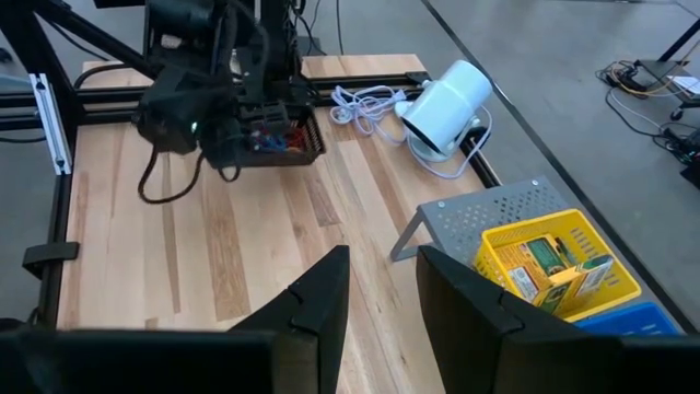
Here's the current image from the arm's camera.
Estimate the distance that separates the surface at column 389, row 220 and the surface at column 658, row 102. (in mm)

3512 millimetres.

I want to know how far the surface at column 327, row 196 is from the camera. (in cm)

63.7 centimetres.

